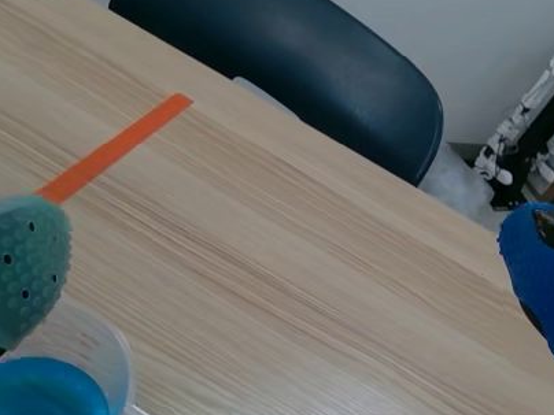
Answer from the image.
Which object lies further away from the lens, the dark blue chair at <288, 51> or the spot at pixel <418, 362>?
The dark blue chair at <288, 51>.

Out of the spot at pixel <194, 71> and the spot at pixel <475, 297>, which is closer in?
The spot at pixel <475, 297>.

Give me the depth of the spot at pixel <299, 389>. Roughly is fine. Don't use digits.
Thirty-eight centimetres.

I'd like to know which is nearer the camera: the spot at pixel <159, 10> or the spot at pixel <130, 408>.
The spot at pixel <130, 408>.

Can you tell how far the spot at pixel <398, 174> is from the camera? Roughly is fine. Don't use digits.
Fifty-nine centimetres.

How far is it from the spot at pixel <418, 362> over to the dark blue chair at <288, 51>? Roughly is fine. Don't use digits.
Thirty-nine centimetres.

